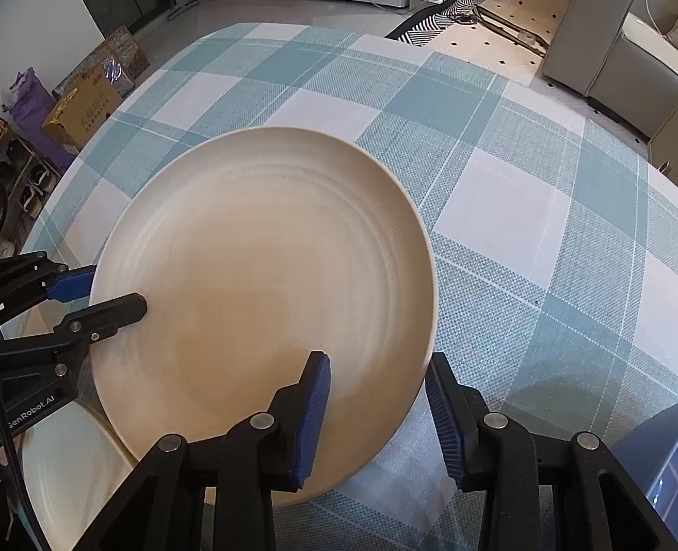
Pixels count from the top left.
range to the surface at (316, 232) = 166 mm
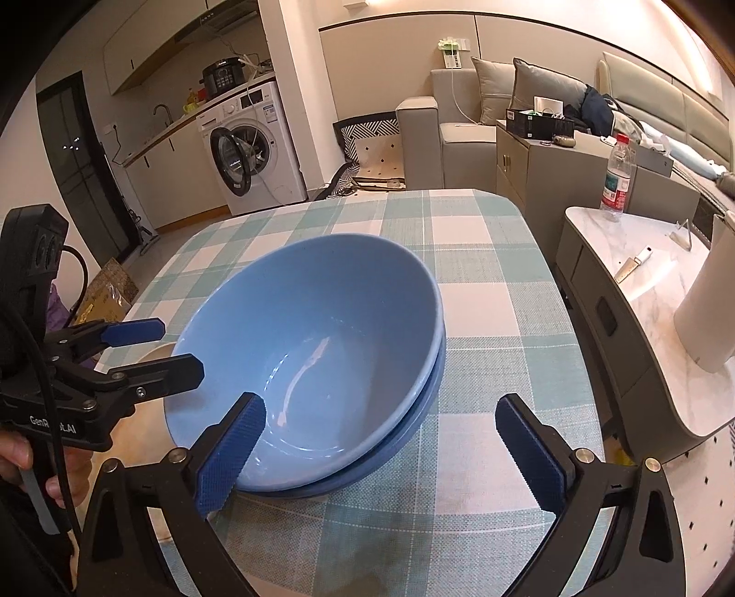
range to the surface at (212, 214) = 1865 mm
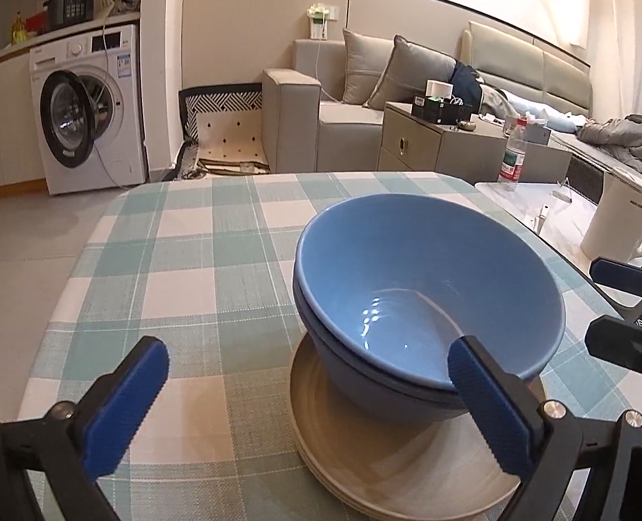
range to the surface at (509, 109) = 1507 mm
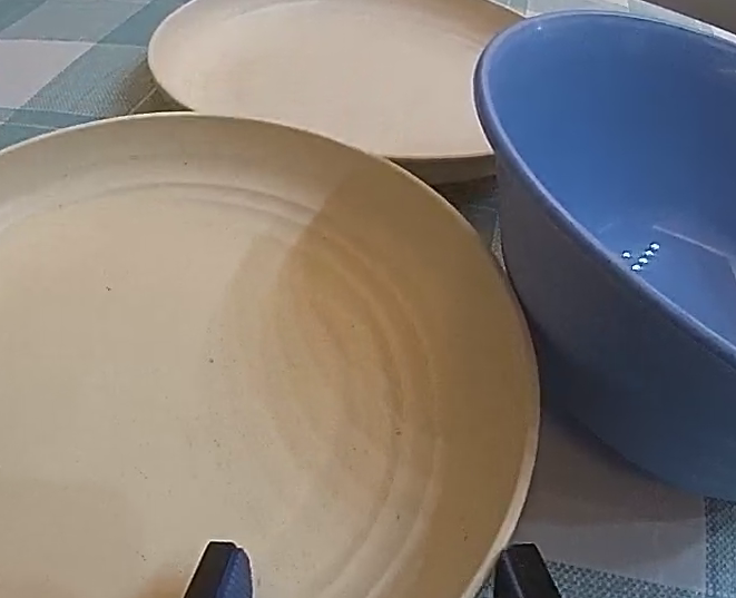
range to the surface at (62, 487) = 144 mm
